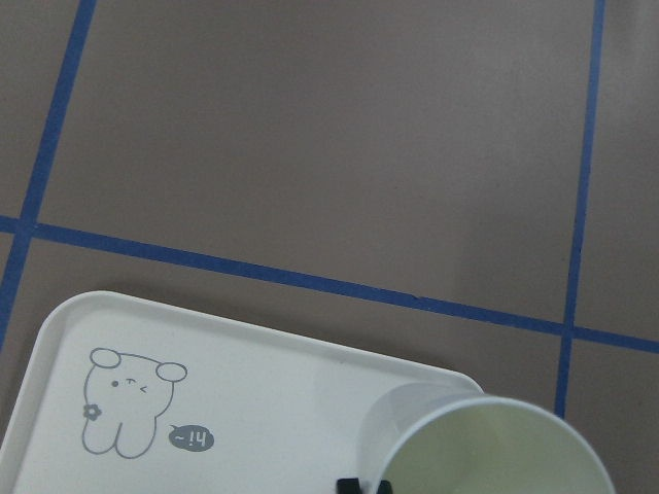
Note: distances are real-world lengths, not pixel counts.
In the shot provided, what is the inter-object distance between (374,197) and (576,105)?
203 millimetres

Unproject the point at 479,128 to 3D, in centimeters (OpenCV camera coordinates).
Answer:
(11.9, -9.7, 38.3)

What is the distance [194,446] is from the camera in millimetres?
305

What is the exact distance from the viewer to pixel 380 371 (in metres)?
0.34

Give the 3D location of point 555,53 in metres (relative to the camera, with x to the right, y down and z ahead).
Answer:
(0.193, -0.169, 0.409)

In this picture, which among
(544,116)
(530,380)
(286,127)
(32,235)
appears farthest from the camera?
(544,116)

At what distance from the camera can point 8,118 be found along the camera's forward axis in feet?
0.99

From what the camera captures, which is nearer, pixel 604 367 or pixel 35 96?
pixel 35 96

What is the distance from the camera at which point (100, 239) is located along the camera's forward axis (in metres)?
0.31

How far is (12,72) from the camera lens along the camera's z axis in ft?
1.00

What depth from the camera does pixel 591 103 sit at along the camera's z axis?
1.352 ft

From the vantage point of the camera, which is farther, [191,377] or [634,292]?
[634,292]

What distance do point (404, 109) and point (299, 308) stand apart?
172 mm

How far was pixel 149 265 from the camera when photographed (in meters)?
0.31

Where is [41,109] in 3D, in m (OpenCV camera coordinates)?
(-0.185, -0.090, 0.307)

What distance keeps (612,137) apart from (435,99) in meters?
0.17

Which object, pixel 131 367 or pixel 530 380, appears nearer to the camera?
pixel 131 367

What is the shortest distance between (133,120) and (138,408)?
18.7cm

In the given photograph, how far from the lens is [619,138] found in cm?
41.5

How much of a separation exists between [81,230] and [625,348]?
0.42 metres

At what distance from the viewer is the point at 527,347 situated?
37.3 centimetres

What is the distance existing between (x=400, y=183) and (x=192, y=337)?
0.18 metres

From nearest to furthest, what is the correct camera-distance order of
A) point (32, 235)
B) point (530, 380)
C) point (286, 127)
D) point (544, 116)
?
point (32, 235) → point (286, 127) → point (530, 380) → point (544, 116)
